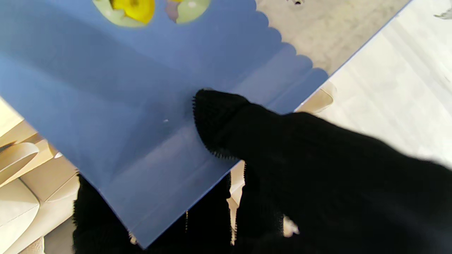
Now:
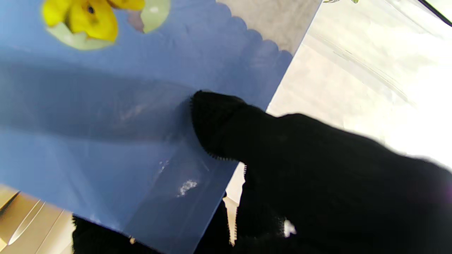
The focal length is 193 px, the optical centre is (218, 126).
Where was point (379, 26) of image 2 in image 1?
out of view
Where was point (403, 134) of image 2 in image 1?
out of view
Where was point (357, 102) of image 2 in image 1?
[439, 137]
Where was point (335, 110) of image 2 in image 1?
[413, 137]
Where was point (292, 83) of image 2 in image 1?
[375, 92]
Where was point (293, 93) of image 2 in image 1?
[373, 104]
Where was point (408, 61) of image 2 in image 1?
out of view
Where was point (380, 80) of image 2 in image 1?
out of view
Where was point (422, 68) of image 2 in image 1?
out of view
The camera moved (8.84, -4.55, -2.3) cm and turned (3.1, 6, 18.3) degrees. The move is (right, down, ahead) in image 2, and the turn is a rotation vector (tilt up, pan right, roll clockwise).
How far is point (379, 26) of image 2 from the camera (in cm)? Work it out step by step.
Same point in image 1: out of view, so can't triangulate
Depth ≈ 70.3 cm
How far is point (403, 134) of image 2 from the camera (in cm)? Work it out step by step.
Same point in image 1: out of view, so can't triangulate
Depth ≈ 58.4 cm
